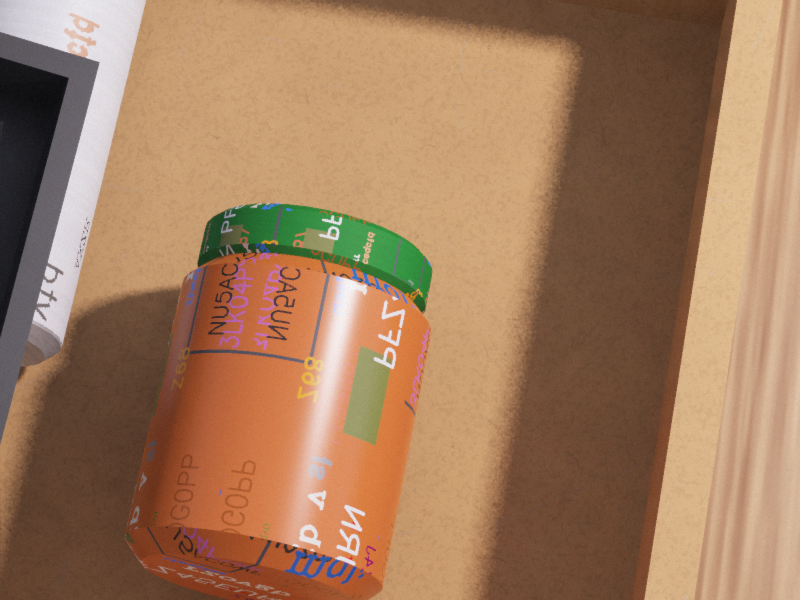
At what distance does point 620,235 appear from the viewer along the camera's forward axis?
0.716 meters

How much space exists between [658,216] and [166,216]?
0.153 m

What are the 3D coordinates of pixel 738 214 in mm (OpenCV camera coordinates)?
(94, -24, 640)

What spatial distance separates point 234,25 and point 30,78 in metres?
0.104

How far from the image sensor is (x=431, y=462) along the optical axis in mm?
694

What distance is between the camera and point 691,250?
0.679 metres

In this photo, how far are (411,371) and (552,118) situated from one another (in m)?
0.119

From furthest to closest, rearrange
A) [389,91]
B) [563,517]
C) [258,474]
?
[389,91] > [563,517] > [258,474]

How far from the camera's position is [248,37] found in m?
0.739

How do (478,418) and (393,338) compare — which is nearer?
(393,338)

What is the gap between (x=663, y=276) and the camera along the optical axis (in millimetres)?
711

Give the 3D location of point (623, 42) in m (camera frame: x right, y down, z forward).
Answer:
(0.071, -0.082, 0.736)

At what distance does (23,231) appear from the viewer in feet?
2.143

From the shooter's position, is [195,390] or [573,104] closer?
[195,390]

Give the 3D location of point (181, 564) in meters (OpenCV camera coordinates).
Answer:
(-0.060, 0.073, 0.636)

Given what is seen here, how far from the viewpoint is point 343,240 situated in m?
0.643

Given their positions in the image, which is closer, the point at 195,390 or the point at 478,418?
the point at 195,390

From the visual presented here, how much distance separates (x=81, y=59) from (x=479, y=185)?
0.139 metres

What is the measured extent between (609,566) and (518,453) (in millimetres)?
43

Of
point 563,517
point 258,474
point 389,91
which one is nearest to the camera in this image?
point 258,474

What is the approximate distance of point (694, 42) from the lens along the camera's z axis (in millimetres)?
736

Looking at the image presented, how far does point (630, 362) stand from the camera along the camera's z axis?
2.305ft

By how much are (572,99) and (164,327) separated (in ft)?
0.484
